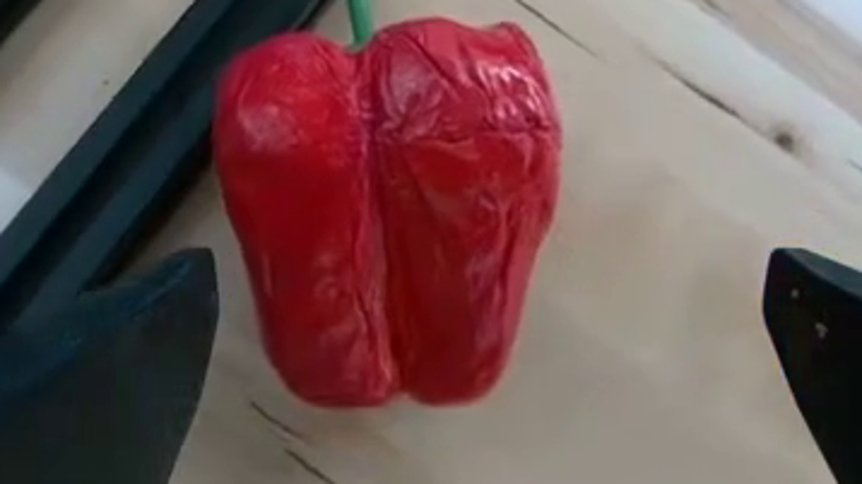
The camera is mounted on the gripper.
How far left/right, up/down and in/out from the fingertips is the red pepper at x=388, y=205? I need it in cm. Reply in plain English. 1.7 centimeters to the left, 0.1 centimeters up and 2.7 centimeters forward to reach the red pepper at x=388, y=205.
